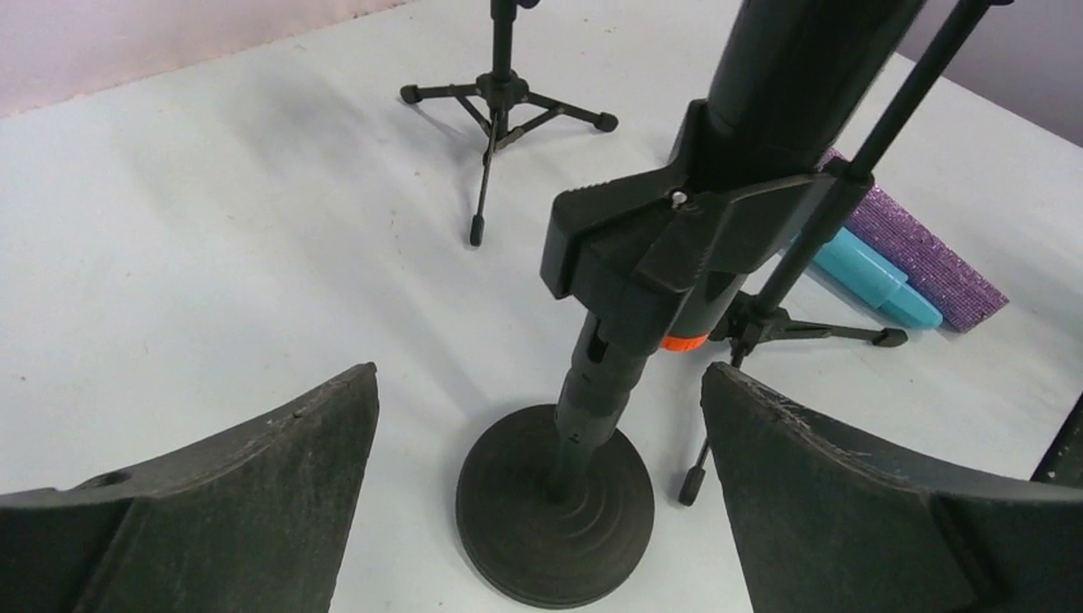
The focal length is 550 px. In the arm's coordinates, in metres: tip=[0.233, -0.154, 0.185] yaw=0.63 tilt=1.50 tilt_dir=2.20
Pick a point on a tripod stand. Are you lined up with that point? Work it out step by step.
Tripod stand: at (502, 88)
Going straight down, the gripper lands at: (518, 535)
Gap right in the image ≈ -0.024 m
Gap up in the image ≈ 0.311 m
Image right, in the arm's axes = (cos(yaw), sin(yaw)) = (cos(0.63), sin(0.63)) = (0.808, 0.589)
Image up, in the arm's axes = (-sin(yaw), cos(yaw)) = (-0.589, 0.808)
Move = gap right × image right + gap up × image up = -0.024 × (0.808, 0.589) + 0.311 × (-0.589, 0.808) = (-0.203, 0.237) m
Target = tip + move = (0.233, -0.154) + (-0.203, 0.237) = (0.030, 0.083) m
Distance to move = √((-0.203)² + 0.237²) = 0.312 m
Lined up (within 0.02 m)? 0.312 ≥ 0.02, so no
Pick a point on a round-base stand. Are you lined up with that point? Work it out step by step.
Round-base stand: at (554, 552)
Going straight down, the gripper lands at: (518, 535)
Gap right in the image ≈ 0.019 m
Gap up in the image ≈ -0.008 m
Image right, in the arm's axes = (cos(yaw), sin(yaw)) = (cos(0.63), sin(0.63)) = (0.808, 0.589)
Image up, in the arm's axes = (-sin(yaw), cos(yaw)) = (-0.589, 0.808)
Move = gap right × image right + gap up × image up = 0.019 × (0.808, 0.589) + (-0.008) × (-0.589, 0.808) = (0.020, 0.005) m
Target = tip + move = (0.233, -0.154) + (0.020, 0.005) = (0.253, -0.149) m
Distance to move = √(0.020² + 0.005²) = 0.021 m
Lined up (within 0.02 m)? 0.021 ≥ 0.02, so no
